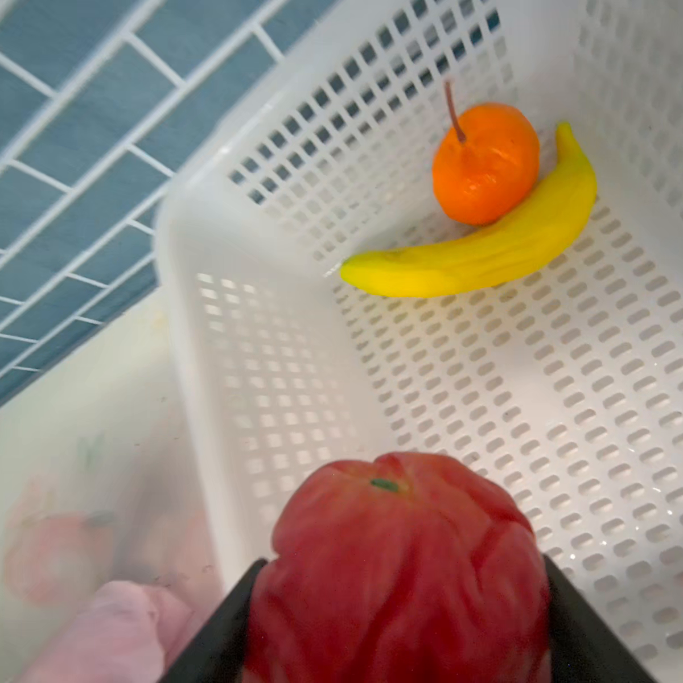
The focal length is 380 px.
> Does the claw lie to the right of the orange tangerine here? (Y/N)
N
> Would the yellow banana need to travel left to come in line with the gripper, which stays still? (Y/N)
Y
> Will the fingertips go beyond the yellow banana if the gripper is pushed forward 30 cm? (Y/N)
Y
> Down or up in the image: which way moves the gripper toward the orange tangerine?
up
